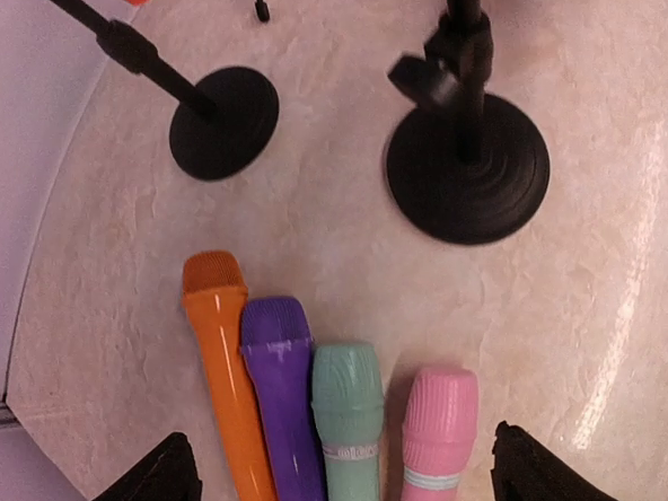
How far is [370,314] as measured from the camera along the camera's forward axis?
0.875ft

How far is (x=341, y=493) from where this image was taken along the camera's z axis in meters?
0.215

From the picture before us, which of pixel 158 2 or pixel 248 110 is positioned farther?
pixel 158 2

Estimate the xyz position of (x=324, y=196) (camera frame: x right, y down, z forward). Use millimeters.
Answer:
(-7, -40, 293)

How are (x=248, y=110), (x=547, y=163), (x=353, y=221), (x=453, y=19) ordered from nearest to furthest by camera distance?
(x=453, y=19)
(x=547, y=163)
(x=353, y=221)
(x=248, y=110)

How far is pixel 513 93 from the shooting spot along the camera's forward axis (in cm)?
26.0

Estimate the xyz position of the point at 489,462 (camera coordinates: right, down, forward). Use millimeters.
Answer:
(102, 139, 223)

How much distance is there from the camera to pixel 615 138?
0.230 metres

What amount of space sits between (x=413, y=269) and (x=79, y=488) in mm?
433

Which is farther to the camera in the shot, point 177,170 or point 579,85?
point 177,170

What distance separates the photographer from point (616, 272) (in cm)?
21.8

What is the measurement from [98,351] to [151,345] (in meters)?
0.080

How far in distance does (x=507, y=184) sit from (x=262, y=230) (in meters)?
0.182

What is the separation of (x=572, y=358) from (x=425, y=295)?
10.8 centimetres

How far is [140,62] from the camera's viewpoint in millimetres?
225

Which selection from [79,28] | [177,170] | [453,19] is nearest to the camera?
[453,19]

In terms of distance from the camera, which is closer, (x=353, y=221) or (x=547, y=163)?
(x=547, y=163)

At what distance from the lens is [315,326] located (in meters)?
0.277

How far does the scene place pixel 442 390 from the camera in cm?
20.5

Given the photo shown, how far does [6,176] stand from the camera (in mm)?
378

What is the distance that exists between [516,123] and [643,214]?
0.366 feet

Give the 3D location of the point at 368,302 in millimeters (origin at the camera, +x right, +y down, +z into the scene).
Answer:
(23, 36, 269)

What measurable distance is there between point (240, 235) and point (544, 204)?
22.6 cm
